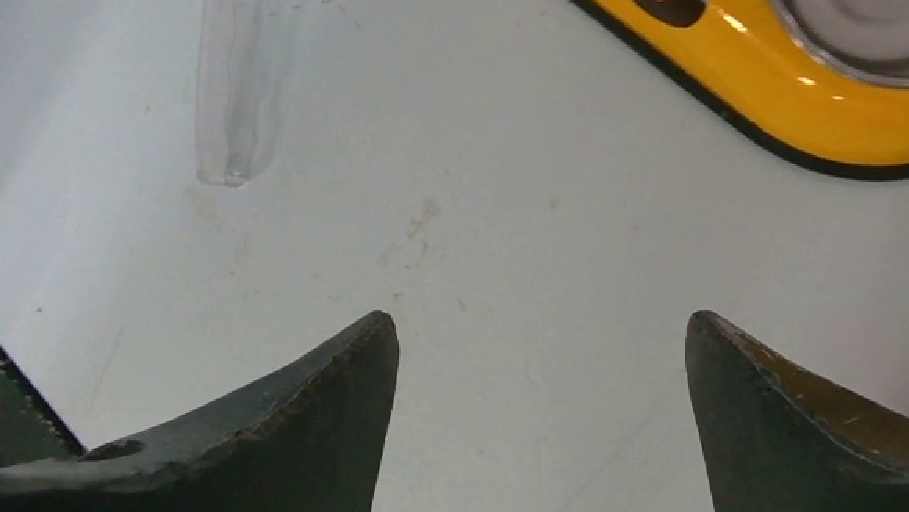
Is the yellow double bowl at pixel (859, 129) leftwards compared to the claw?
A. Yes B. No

B. No

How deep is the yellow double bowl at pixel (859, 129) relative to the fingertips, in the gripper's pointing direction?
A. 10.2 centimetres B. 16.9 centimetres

B. 16.9 centimetres

